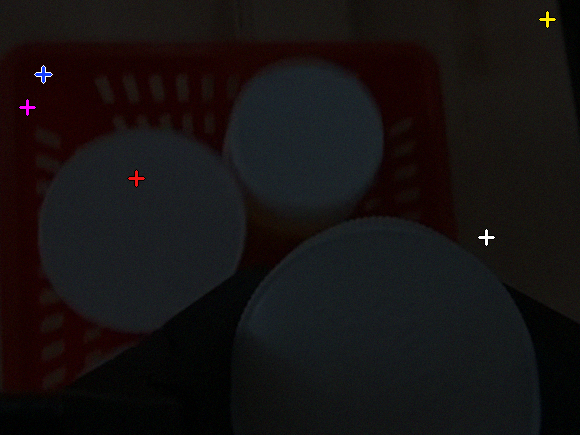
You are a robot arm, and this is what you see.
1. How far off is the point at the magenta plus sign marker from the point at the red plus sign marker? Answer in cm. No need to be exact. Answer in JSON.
{"answer_cm": 4}
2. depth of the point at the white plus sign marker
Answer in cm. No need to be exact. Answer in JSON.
{"answer_cm": 20}
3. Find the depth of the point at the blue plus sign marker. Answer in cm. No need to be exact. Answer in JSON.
{"answer_cm": 13}
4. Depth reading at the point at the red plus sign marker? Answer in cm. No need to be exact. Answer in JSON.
{"answer_cm": 12}
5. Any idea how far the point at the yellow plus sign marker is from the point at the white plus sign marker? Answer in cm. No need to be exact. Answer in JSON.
{"answer_cm": 10}
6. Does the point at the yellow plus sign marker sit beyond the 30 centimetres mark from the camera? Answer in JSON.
{"answer": false}
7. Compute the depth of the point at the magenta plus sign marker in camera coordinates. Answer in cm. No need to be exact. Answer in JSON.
{"answer_cm": 13}
